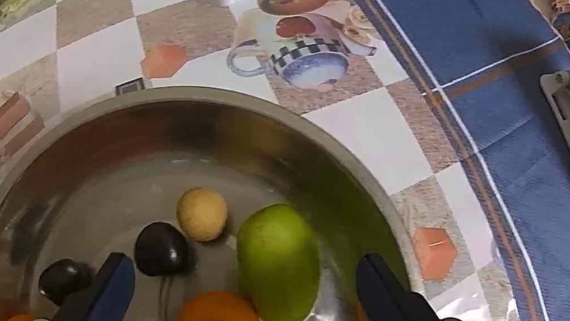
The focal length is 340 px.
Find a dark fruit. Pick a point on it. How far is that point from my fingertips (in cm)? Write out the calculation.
Where the fingertips would meet: pixel (245, 261), depth ≈ 12.9 cm
Dark fruit: pixel (161, 248), depth ≈ 15.0 cm
Ahead = object depth - fingertip depth = 15.0 - 12.9 = 2.1 cm
Right of the fingertips ≈ -3.8 cm
Down from the fingertips ≈ 0.0 cm
Straight-line distance = √(ahead² + right² + down²) = √(2.1² + (-3.8)² + 0.0²) = 4.3 cm
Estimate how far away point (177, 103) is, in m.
0.164
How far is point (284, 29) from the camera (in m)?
0.212
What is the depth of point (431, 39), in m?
0.204
